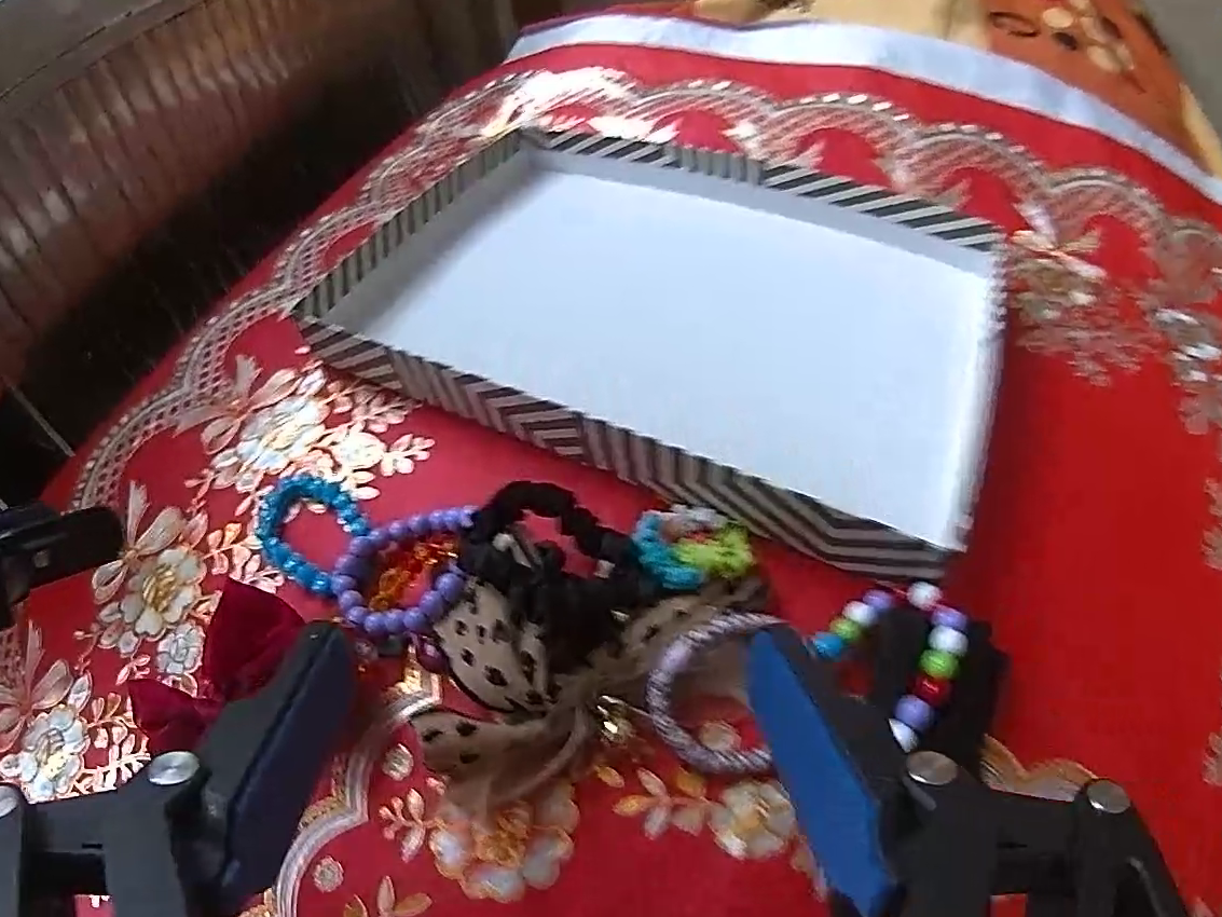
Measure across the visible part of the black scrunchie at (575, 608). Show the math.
Actual size ≈ 6.5 cm
Edges: (495, 494), (617, 639)
Apparent size = √((617 − 495)² + (639 − 494)²) = 189 px
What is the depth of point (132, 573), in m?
0.30
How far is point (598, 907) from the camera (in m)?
0.18
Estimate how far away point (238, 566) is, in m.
0.28
